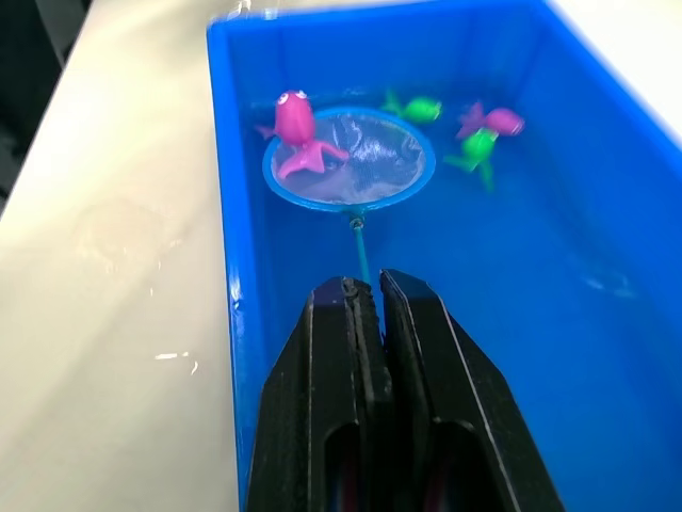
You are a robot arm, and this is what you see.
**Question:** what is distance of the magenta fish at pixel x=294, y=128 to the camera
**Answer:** 7.7 in

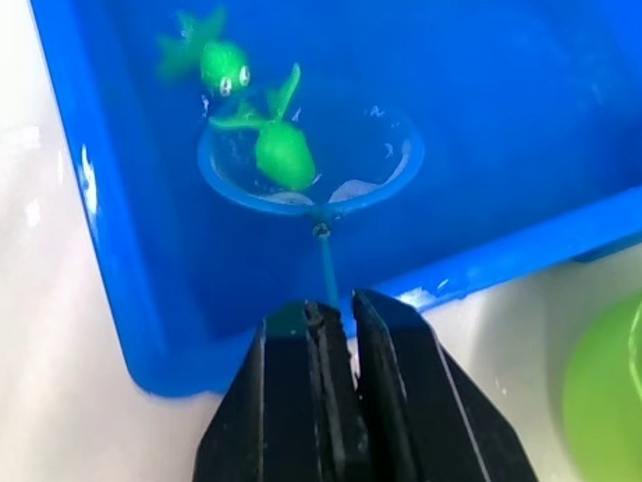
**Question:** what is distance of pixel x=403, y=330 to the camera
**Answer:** 2.9 in

